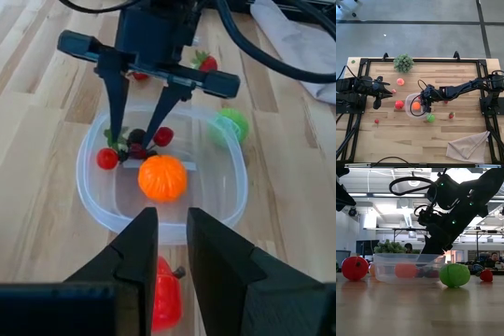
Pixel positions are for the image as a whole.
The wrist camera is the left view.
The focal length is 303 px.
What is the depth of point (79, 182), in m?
0.322
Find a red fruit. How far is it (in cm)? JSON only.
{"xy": [166, 289], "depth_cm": 25.0}
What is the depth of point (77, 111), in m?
0.403
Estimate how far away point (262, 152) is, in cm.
39.4
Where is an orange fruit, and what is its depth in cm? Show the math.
Location: (161, 177)
Opposite edges: (138, 179), (187, 179)
Size in the image = 187 - 138 = 49 px
Actual size ≈ 5.1 cm
Depth = focal length × actual size / size in the image = 303 × 5.1 / 49 = 31.5 cm
